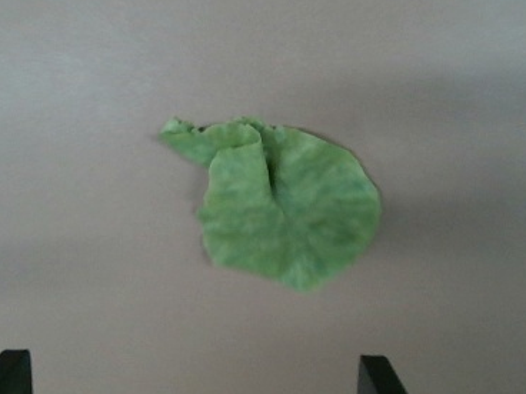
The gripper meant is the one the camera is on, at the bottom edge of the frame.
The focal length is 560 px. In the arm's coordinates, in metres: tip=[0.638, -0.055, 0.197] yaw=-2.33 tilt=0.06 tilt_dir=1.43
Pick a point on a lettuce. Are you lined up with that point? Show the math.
Lettuce: pixel (293, 207)
Where the gripper would land: (228, 234)
Offset right in the image ≈ 0.042 m
Offset up in the image ≈ 0.017 m
Image right, in the arm's axes = (cos(yaw), sin(yaw)) = (cos(-2.33), sin(-2.33)) = (-0.688, -0.725)
Image up, in the arm's axes = (-sin(yaw), cos(yaw)) = (0.725, -0.688)
Move = offset right * image right + offset up * image up = 0.042 * (-0.688, -0.725) + 0.017 * (0.725, -0.688) = (-0.017, -0.042) m
Target = tip + move = (0.638, -0.055) + (-0.017, -0.042) = (0.621, -0.097) m
Distance to move = sqrt((-0.017)^2 + (-0.042)^2) = 0.045 m
Lined up (within 0.02 m)? 0.045 >= 0.02, so no
